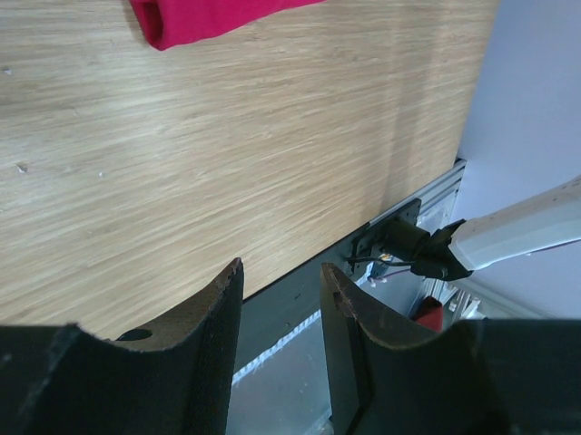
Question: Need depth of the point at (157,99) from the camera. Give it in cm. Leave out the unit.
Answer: 25.0

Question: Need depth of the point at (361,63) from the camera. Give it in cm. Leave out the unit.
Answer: 39.7

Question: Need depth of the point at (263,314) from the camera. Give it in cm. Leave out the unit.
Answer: 45.0

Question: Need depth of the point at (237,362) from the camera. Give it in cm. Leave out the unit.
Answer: 44.7

